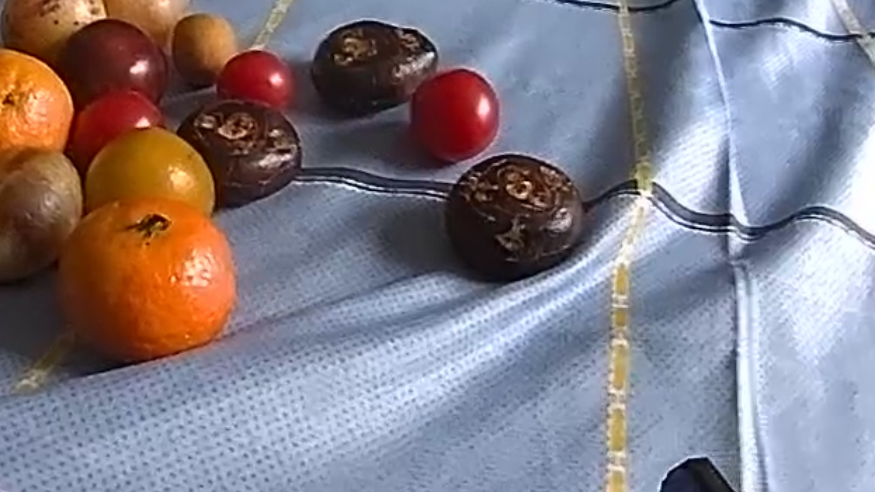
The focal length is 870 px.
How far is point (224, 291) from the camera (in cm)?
21.5
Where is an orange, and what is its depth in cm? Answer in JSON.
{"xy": [148, 280], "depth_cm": 20.4}
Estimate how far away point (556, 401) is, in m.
0.218
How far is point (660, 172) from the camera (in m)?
0.283
